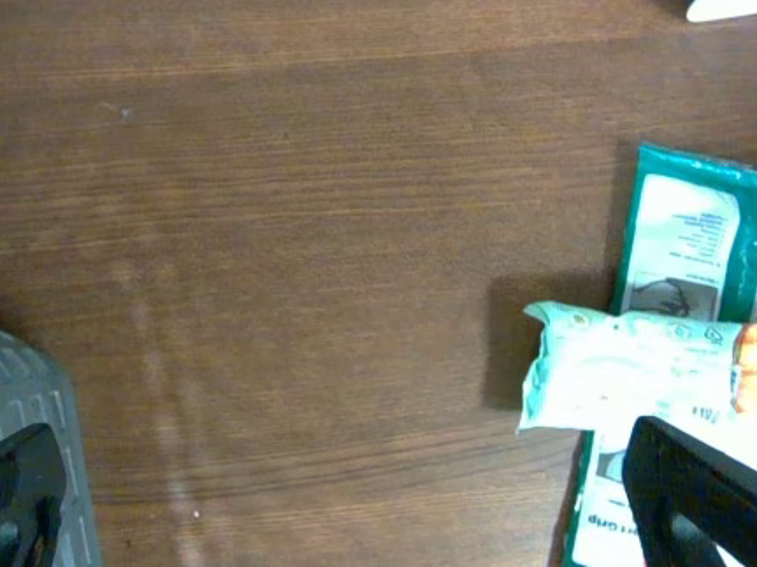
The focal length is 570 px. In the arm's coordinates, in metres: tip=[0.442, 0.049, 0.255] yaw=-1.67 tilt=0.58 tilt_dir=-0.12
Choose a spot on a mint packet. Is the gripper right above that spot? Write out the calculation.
Mint packet: pixel (735, 236)
Going straight down, the gripper lands at: (339, 358)
Error right in the image: about 0.248 m
Error up in the image: about 0.078 m
Image right, in the arm's axes = (cos(yaw), sin(yaw)) = (cos(-1.67), sin(-1.67)) = (-0.099, -0.995)
Image up, in the arm's axes = (-sin(yaw), cos(yaw)) = (0.995, -0.099)
Move = error right * image right + error up * image up = 0.248 * (-0.099, -0.995) + 0.078 * (0.995, -0.099) = (0.053, -0.254) m
New position = tip + move = (0.442, 0.049) + (0.053, -0.254) = (0.495, -0.205) m
Length of the move = sqrt(0.053^2 + (-0.254)^2) = 0.259 m
Lined up (within 0.02 m)? 0.259 >= 0.02, so no
